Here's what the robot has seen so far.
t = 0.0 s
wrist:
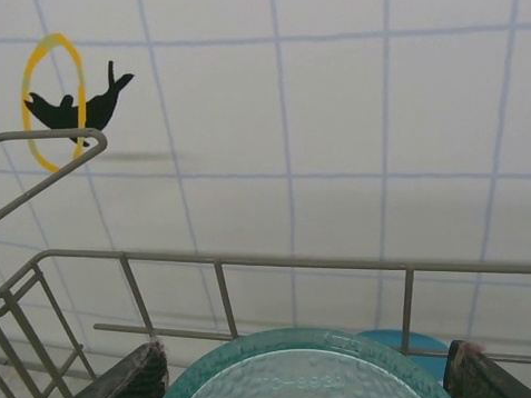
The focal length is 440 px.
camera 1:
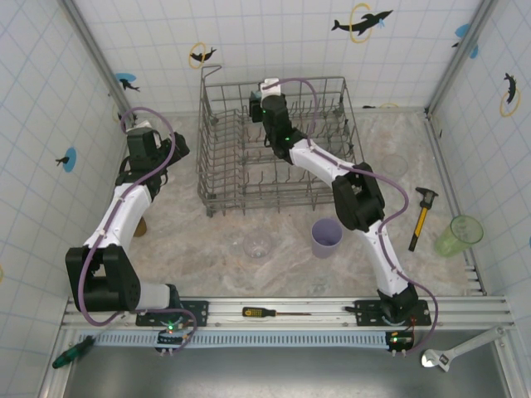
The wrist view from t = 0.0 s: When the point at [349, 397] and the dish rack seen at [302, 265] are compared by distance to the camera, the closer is the point at [349, 397].
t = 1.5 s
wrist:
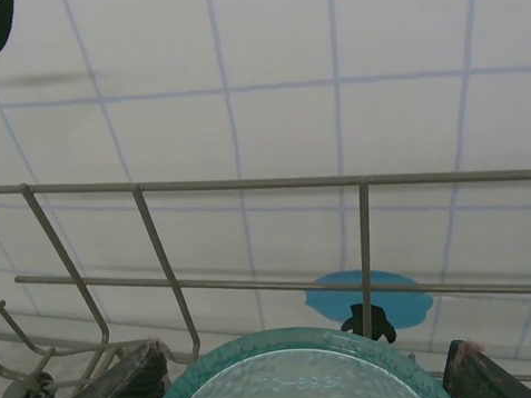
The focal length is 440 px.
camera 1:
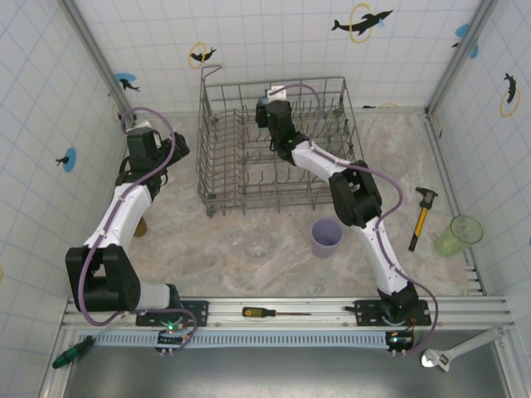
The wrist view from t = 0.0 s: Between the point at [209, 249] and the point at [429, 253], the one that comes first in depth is the point at [429, 253].
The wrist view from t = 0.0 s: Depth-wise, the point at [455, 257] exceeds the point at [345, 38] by 0.046 m.
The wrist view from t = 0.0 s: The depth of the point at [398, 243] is 0.289 m.
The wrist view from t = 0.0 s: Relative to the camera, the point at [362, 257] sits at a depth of 0.303 m.
